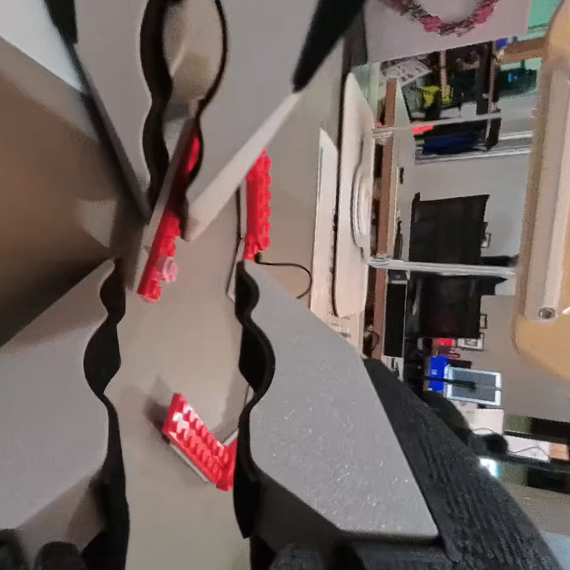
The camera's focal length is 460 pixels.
- the spot at pixel (191, 47) vs the spot at pixel (122, 550) depth delta: 4.1 centimeters.
- the spot at pixel (563, 87) / the spot at pixel (84, 466) distance: 45.2 centimeters.
- the spot at pixel (84, 466) camera distance: 6.5 centimeters.
- distant one of the spot at pixel (270, 91), the spot at pixel (95, 514): The spot at pixel (270, 91).
- the spot at pixel (563, 87) camera distance: 41.5 centimeters.
